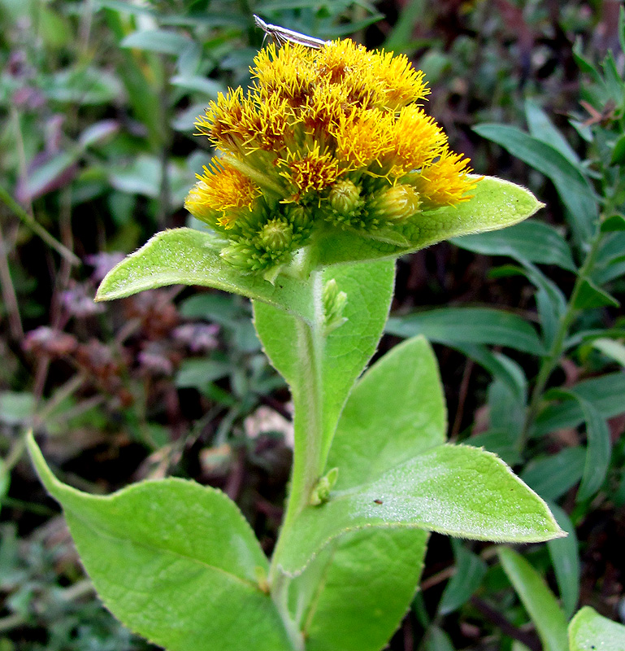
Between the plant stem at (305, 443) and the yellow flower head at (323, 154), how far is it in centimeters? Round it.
5
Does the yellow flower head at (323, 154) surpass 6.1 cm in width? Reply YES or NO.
NO
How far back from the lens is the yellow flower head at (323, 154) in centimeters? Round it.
12
